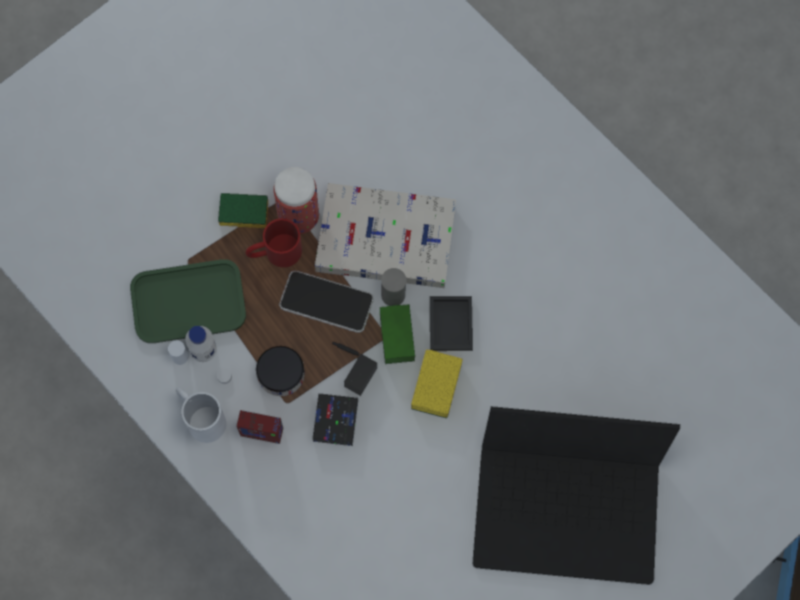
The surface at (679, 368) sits 9 ft from the camera.
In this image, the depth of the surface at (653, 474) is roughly 9 ft.
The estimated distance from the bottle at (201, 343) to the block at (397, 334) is 1 ft.
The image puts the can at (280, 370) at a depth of 9 ft.
